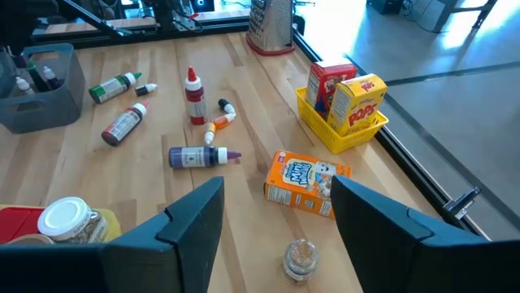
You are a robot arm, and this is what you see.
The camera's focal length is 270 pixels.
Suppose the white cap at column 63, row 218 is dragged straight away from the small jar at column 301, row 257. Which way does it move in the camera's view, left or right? Left.
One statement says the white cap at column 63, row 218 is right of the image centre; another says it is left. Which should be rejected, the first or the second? The first.
